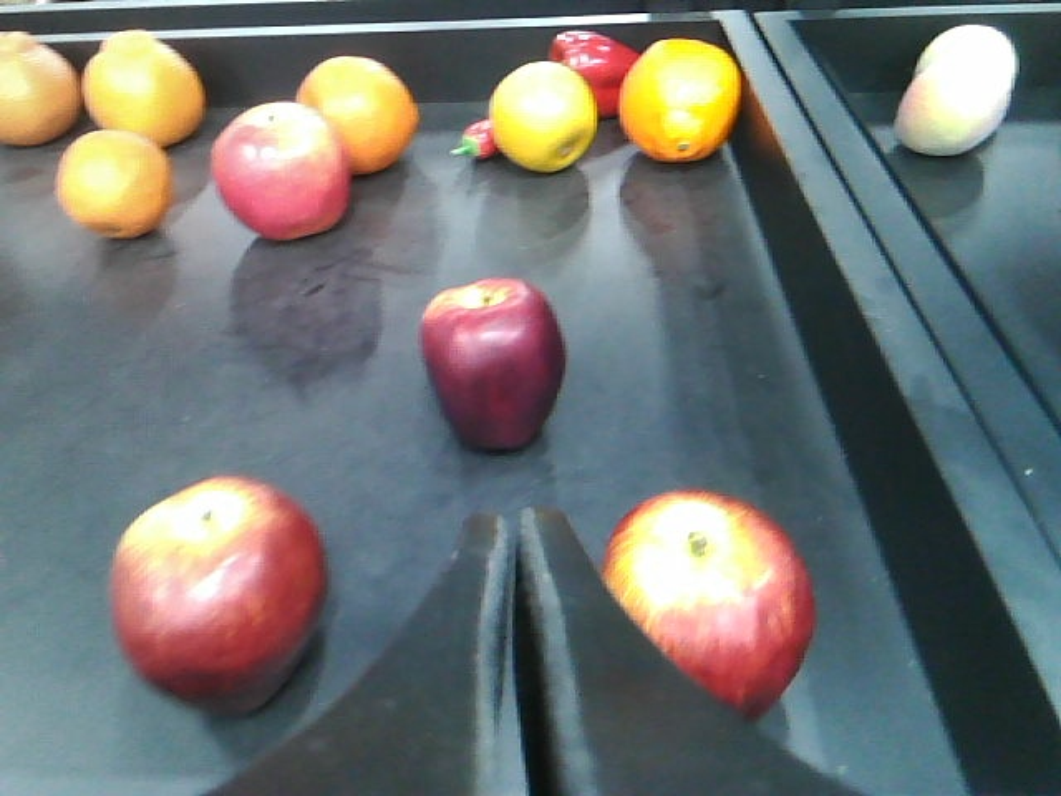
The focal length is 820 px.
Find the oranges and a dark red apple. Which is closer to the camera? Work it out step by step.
Oranges: pixel (362, 111), depth ≈ 65.4 cm
Dark red apple: pixel (493, 364), depth ≈ 39.2 cm
Comparison: 39.2 < 65.4
Closer: dark red apple
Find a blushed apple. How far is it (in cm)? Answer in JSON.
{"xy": [712, 594], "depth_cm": 27.5}
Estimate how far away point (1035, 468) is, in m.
0.32
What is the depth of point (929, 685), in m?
0.32
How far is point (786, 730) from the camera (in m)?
0.32
